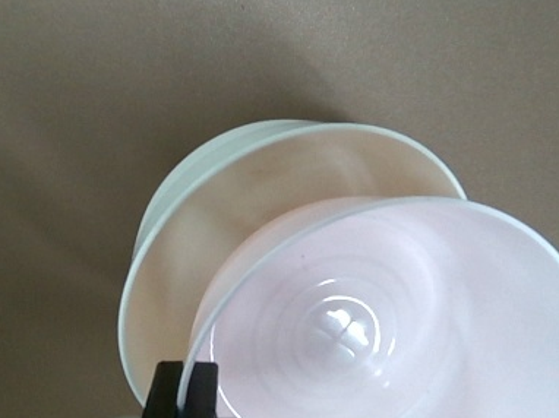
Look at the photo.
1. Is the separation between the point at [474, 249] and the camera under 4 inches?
no
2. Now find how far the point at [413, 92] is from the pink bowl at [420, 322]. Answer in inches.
3.5 inches
